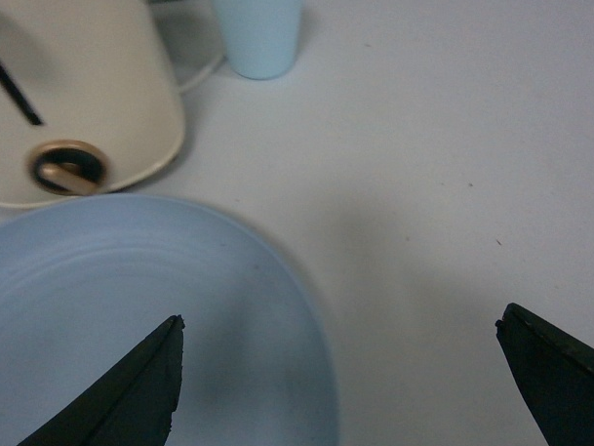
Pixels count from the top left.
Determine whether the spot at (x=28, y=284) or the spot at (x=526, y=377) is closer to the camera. The spot at (x=526, y=377)
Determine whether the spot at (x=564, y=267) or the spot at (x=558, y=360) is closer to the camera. The spot at (x=558, y=360)
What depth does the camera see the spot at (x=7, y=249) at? 20.9cm
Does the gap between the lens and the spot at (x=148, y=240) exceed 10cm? Yes
